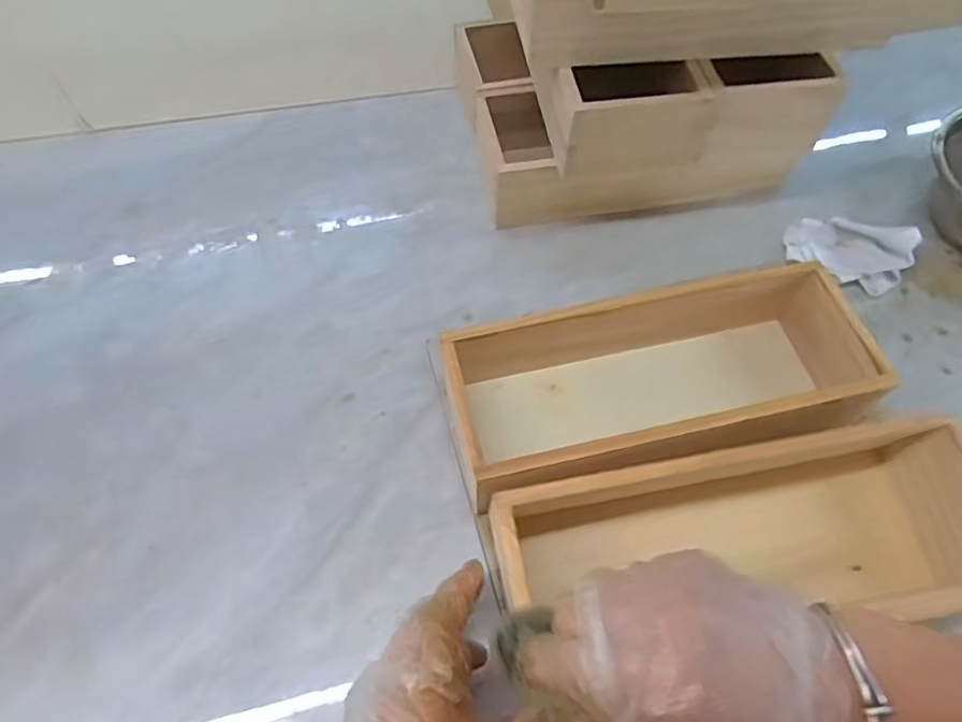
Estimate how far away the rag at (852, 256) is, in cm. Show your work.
Opposite edges: (783, 245), (914, 262)
Physical size: about 10.8 cm
Size in the image = sqrt((914 - 783)^2 + (262 - 245)^2) = 132 px
Focal length: about 610 px
Depth = focal length * physical size / size in the image = 610 * 10.8 / 132 = 49.9 cm
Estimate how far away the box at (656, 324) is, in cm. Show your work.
Opposite edges: (457, 437), (872, 334)
Physical size: about 28.7 cm
Size in the image = sqrt((872 - 457)^2 + (437 - 334)^2) = 428 px
Depth = focal length * physical size / size in the image = 610 * 28.7 / 428 = 40.9 cm
